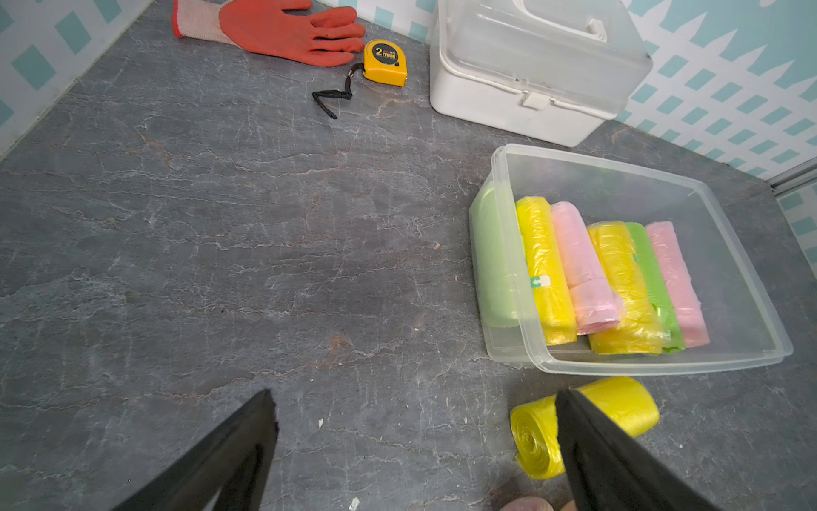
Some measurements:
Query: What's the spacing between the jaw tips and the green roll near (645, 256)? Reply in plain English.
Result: Distance from the fingertips to the green roll near (645, 256): 36.6 cm.
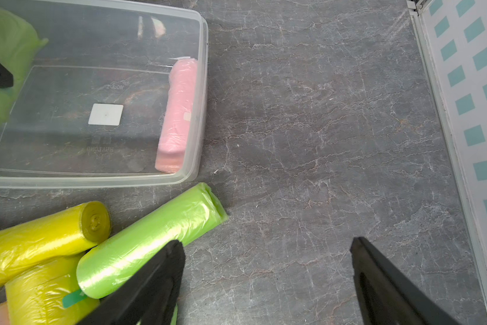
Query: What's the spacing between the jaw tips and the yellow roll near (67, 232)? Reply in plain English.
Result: Distance from the fingertips to the yellow roll near (67, 232): 23.0 cm.
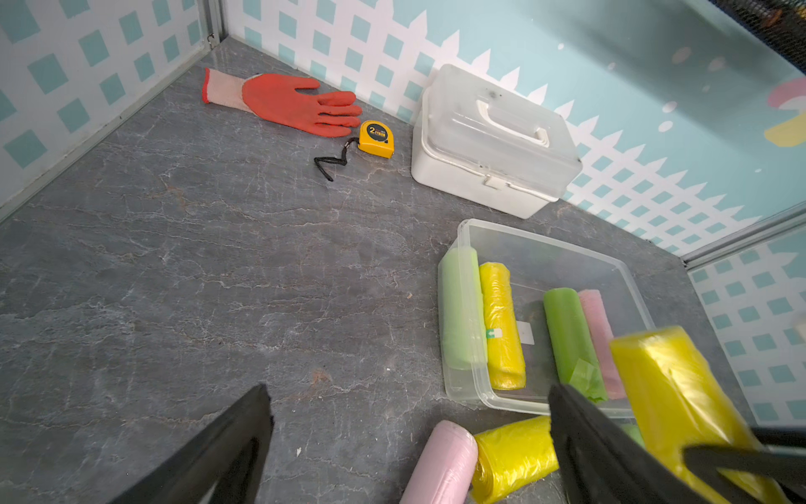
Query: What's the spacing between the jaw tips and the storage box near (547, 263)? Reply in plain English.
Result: Distance from the fingertips to the storage box near (547, 263): 39.5 cm.
